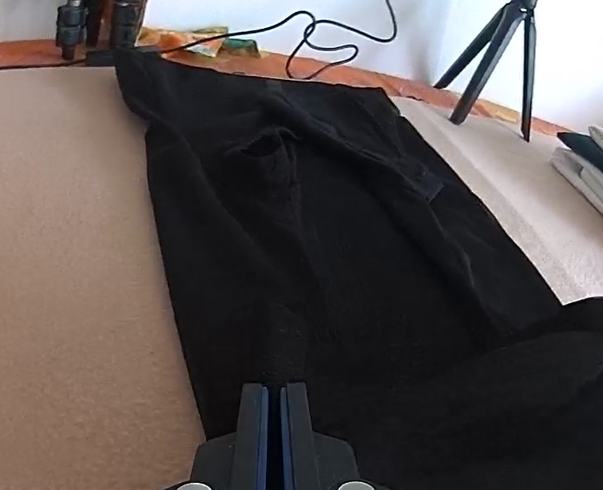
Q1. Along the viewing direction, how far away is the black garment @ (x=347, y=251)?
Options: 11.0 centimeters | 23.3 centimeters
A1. 23.3 centimeters

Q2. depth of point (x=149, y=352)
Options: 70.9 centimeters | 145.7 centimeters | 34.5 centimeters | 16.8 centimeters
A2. 16.8 centimeters

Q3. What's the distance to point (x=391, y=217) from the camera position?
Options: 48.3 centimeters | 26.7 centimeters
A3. 26.7 centimeters

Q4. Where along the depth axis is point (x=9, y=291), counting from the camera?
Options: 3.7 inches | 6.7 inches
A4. 6.7 inches

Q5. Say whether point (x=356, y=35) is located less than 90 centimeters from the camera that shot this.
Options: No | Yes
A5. Yes

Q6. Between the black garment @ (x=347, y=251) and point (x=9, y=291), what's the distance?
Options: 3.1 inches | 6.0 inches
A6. 6.0 inches

